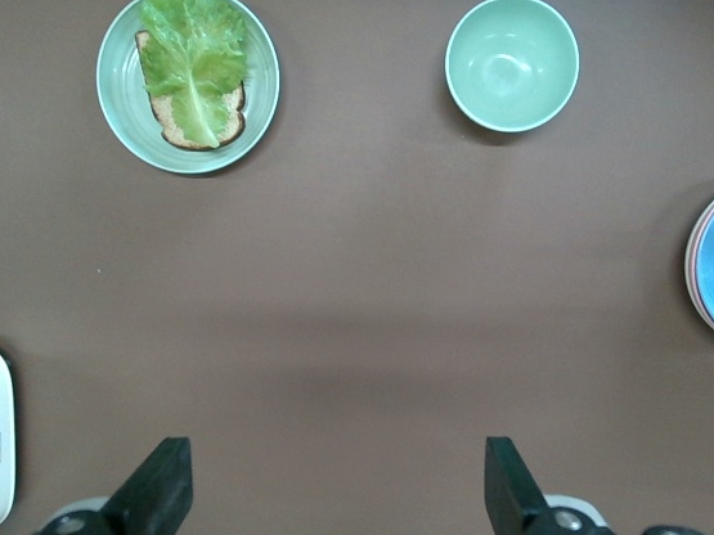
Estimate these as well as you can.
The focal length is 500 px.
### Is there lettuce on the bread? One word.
Yes

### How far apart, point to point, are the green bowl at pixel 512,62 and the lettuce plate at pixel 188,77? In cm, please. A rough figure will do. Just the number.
35

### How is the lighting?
Soft and fairly even

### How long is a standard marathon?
About 42.2 kilometres

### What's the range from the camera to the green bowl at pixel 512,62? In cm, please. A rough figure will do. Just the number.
53

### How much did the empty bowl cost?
The photo can't tell me what the bowl cost.

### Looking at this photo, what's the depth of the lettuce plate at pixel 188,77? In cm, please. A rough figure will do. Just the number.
53

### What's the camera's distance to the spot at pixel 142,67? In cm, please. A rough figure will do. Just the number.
54

